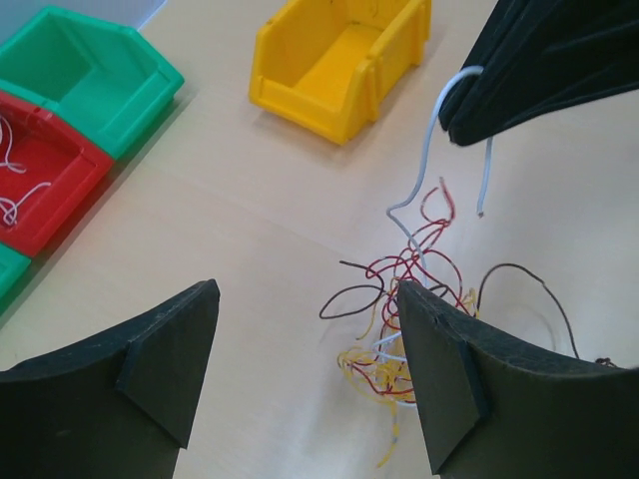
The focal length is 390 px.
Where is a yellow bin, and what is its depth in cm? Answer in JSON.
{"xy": [329, 59], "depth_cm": 44.5}
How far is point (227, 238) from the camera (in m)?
0.367
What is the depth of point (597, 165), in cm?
34.0
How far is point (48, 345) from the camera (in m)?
0.346
